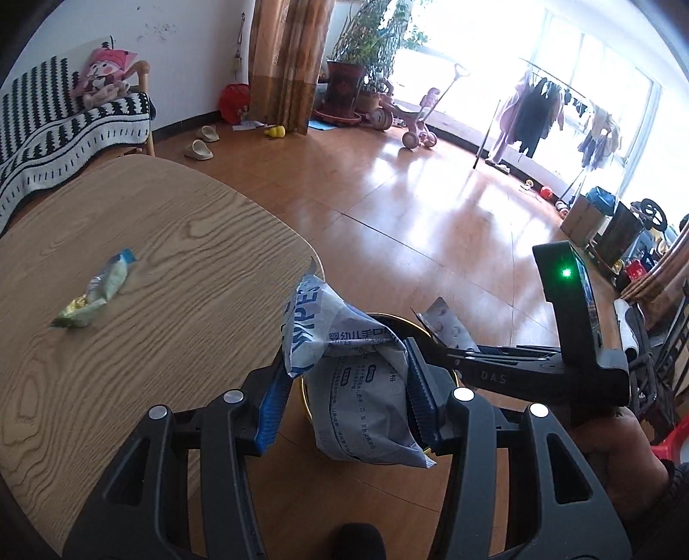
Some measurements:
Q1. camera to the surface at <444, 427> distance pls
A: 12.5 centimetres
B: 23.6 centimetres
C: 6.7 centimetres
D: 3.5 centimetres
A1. C: 6.7 centimetres

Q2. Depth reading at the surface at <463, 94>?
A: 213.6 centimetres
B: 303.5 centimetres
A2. A: 213.6 centimetres

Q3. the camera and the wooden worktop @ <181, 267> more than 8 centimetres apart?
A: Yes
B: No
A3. A: Yes

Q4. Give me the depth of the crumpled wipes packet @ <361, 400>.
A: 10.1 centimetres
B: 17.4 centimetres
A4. A: 10.1 centimetres

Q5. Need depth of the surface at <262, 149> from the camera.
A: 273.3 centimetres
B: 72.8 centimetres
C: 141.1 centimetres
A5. C: 141.1 centimetres

